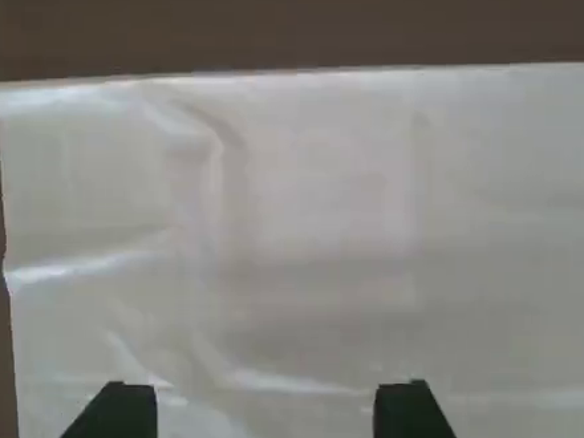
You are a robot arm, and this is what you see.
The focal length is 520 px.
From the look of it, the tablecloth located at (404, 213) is 0.558 m from the camera.
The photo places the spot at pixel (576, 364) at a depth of 0.560 m.
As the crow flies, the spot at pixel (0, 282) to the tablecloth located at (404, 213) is 0.461 m.
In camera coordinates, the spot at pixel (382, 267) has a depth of 0.562 m.
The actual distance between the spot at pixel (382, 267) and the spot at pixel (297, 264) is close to 0.093 m.
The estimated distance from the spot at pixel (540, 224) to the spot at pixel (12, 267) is 0.590 m.
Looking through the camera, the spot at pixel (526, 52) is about 0.542 m away.
